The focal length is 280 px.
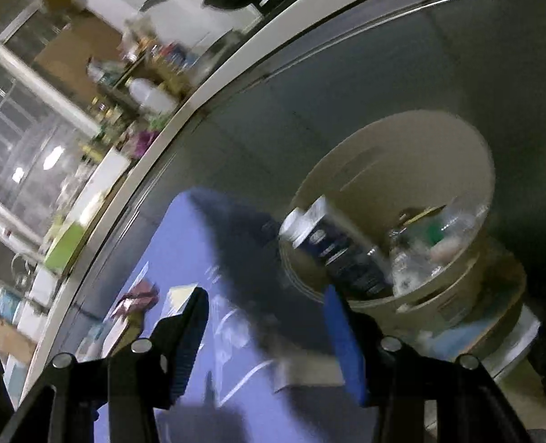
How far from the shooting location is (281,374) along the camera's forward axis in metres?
0.155

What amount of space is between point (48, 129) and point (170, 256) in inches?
56.10

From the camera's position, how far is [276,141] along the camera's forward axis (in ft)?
2.360

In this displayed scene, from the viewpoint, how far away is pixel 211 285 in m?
0.254

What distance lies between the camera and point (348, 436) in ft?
0.389

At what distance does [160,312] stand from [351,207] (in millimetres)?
273

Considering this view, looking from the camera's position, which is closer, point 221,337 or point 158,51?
point 221,337

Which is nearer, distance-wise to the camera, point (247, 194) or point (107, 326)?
point (107, 326)

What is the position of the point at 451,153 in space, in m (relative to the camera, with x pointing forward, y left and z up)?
(0.226, -0.175, 0.067)

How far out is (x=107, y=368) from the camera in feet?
0.218

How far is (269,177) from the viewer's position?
963mm

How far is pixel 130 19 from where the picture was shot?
873 mm

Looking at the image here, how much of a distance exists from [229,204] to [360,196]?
11.39 inches

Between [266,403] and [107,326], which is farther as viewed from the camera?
[107,326]

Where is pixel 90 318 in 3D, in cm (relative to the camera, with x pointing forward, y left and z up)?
(70.4, 58.1, -30.8)

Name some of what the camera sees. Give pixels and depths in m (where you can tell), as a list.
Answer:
- dark carton [335,250]: 0.250 m
- bin [465,277]

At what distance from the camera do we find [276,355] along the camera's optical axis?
0.558 feet

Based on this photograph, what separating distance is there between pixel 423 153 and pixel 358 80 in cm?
18.8
